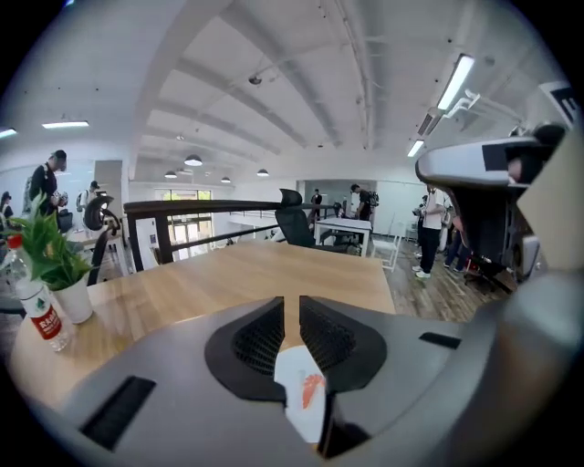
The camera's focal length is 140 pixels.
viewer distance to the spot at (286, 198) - 1239 mm.
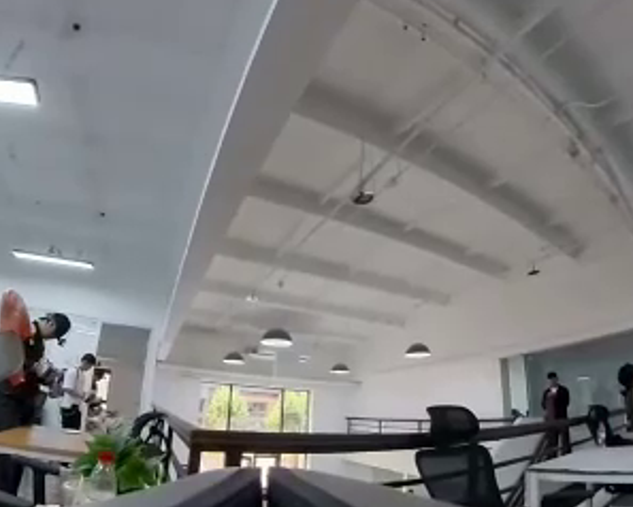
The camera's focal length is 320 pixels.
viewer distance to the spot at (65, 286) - 4406 mm.
